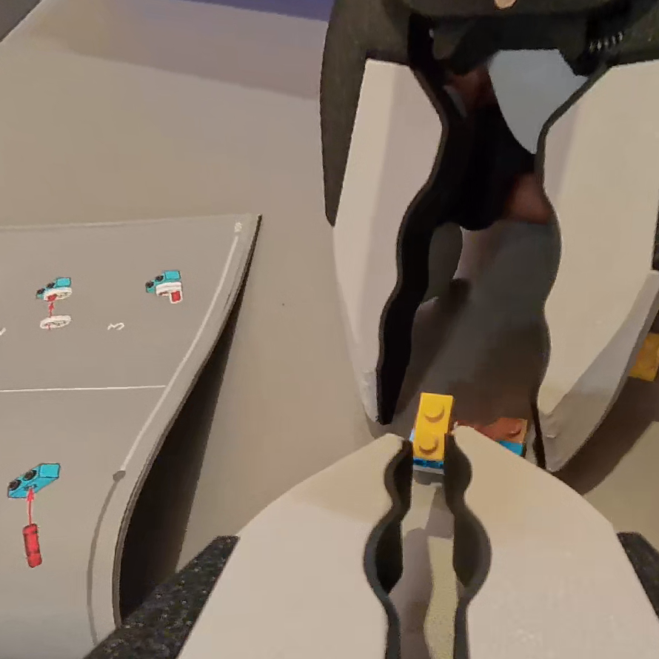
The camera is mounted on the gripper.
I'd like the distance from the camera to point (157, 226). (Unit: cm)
27
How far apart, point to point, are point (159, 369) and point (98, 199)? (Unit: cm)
12
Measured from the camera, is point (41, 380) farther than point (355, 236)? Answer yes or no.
Yes.
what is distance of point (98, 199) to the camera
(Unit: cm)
30
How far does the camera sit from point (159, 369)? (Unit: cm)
20
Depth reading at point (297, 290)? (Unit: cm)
23
